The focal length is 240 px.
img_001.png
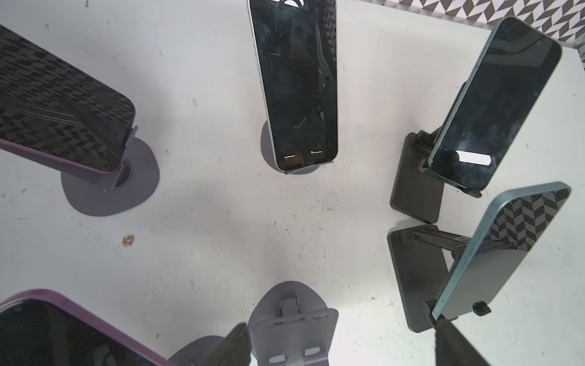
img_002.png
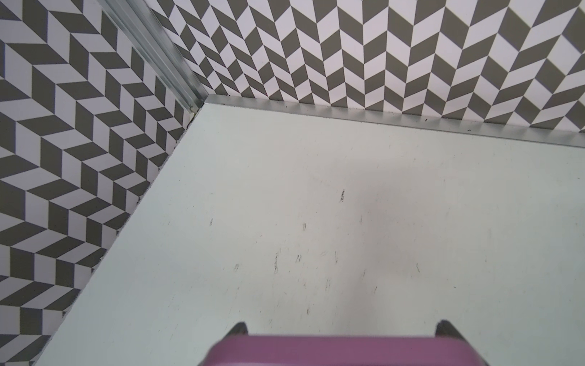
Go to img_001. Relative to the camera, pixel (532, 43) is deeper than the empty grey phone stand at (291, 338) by 29 millimetres.
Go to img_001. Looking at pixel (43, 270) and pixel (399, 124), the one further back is pixel (399, 124).
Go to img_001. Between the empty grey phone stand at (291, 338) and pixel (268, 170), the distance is 185 millimetres.
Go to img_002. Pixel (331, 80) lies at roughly 315 millimetres from the camera.
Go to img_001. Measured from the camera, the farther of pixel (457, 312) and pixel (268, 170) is pixel (268, 170).
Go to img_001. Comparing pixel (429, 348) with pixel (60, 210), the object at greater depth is pixel (60, 210).
